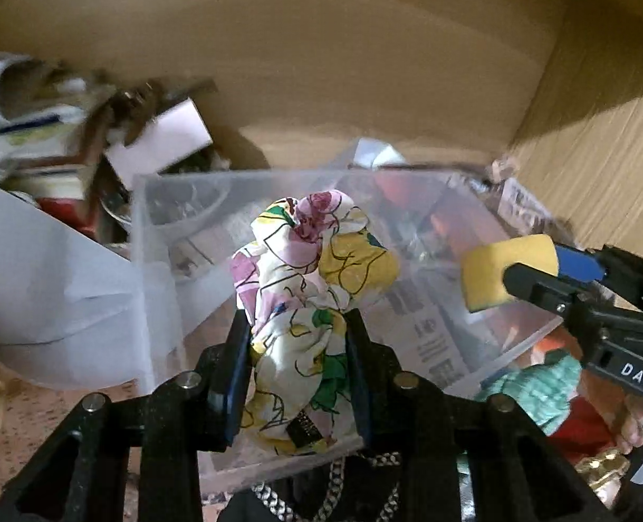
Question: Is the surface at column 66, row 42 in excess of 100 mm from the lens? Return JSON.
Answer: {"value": true}

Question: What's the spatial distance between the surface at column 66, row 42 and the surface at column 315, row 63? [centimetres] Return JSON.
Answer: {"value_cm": 21.8}

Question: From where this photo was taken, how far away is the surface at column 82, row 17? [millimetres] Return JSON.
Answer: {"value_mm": 138}

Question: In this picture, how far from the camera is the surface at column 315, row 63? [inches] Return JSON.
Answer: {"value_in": 9.8}

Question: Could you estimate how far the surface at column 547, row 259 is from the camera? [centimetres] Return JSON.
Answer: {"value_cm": 15.4}

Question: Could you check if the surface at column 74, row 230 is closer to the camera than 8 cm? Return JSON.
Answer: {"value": false}

